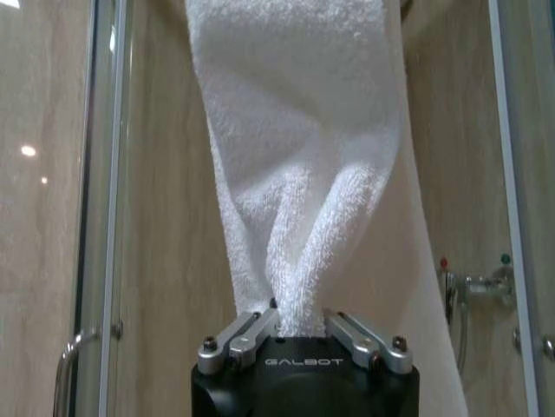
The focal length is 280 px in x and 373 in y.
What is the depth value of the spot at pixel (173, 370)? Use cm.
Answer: 84.7 cm.
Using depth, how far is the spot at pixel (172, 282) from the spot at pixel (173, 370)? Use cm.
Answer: 19.6 cm.
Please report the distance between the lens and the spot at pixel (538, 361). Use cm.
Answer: 31.3 cm.
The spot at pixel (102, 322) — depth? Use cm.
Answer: 42.2 cm.
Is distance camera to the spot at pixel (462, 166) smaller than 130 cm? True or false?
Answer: True.
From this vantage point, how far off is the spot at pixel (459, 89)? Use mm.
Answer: 780 mm.
